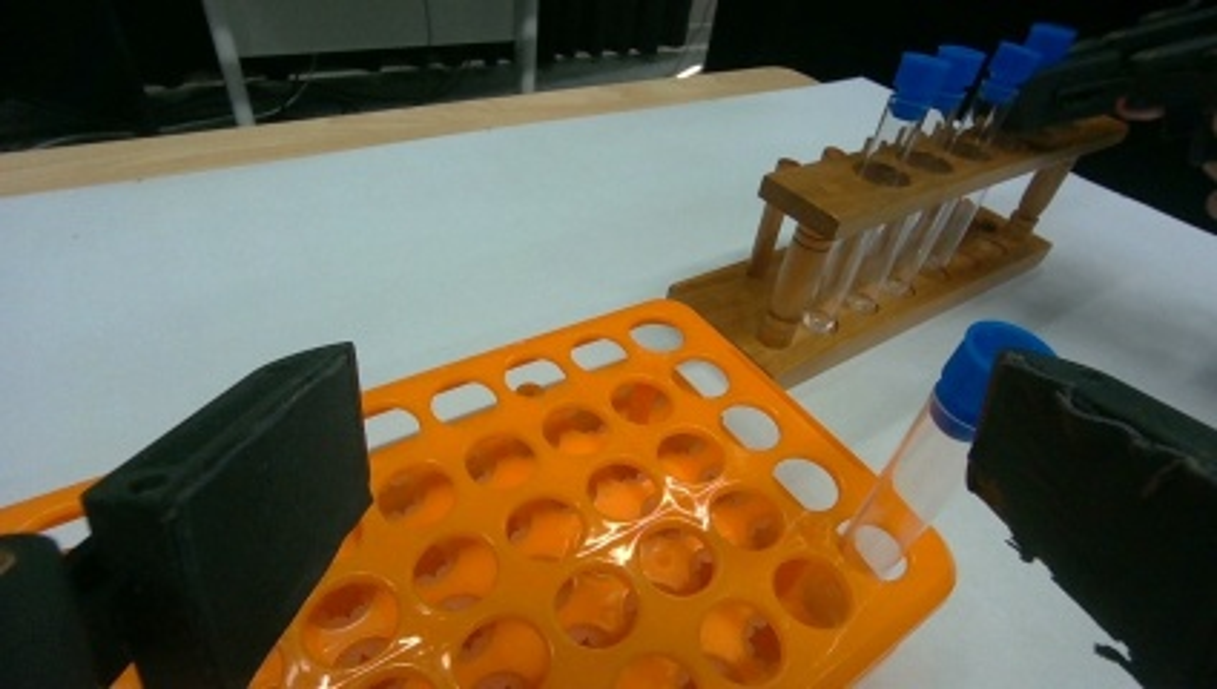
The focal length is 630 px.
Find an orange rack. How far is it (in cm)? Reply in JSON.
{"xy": [589, 546], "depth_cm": 14.4}
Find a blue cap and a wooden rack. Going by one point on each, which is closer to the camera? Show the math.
Blue cap: pixel (965, 360), depth ≈ 11.0 cm
Wooden rack: pixel (750, 294), depth ≈ 28.6 cm
Comparison: 11.0 < 28.6
Closer to the camera: blue cap
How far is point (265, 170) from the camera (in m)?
0.347
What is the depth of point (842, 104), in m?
0.543
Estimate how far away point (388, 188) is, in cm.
34.9
